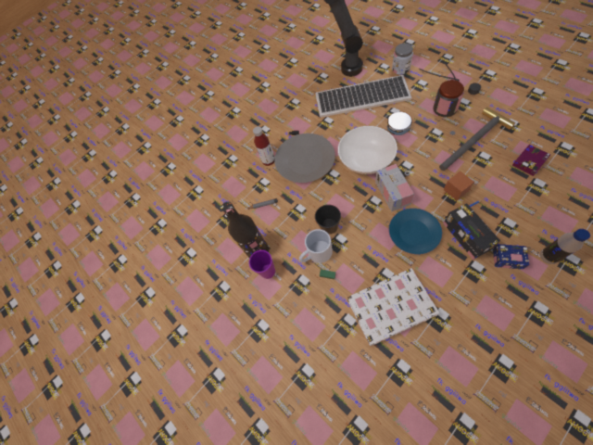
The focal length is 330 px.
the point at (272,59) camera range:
1.50 m
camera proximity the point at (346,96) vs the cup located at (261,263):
the cup located at (261,263)
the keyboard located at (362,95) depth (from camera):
1.29 m
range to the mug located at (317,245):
1.05 m
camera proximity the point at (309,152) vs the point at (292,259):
the point at (292,259)
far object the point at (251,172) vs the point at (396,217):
the point at (251,172)
